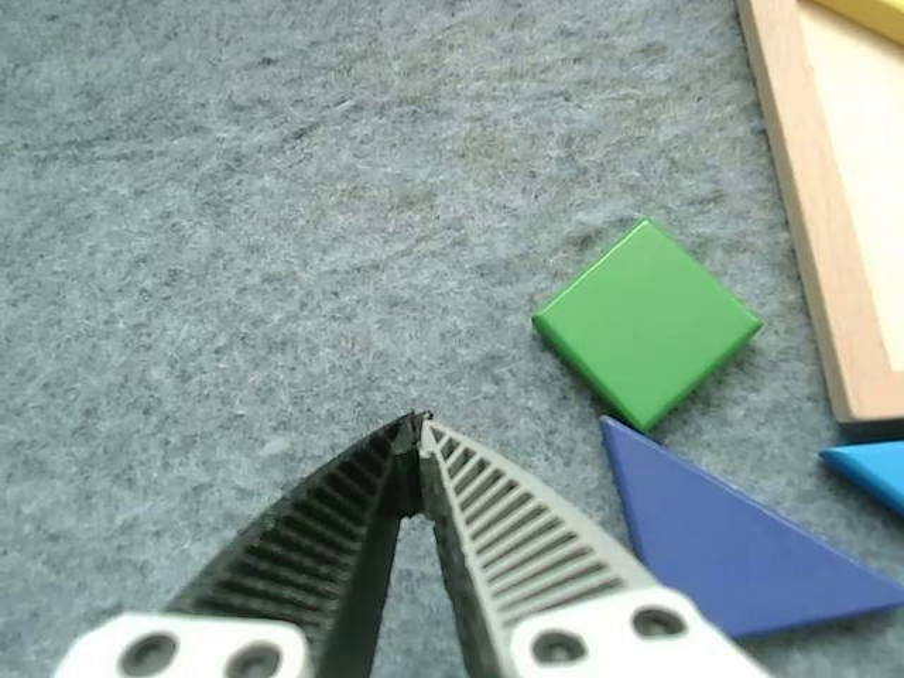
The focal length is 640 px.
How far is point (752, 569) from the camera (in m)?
0.12
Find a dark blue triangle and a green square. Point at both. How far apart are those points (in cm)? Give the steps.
Dark blue triangle: at (721, 545), depth ~ 12.4 cm
Green square: at (649, 322), depth ~ 13.7 cm
Difference across the image ~ 4.5 cm
Depth difference = 13.7 - 12.4 = 1.3 cm
Straight-line distance = sqrt(difference across the image**2 + depth difference**2) = sqrt(4.5**2 + 1.3**2) = 4.7 cm
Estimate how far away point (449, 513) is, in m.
0.10
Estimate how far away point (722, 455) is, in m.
0.14
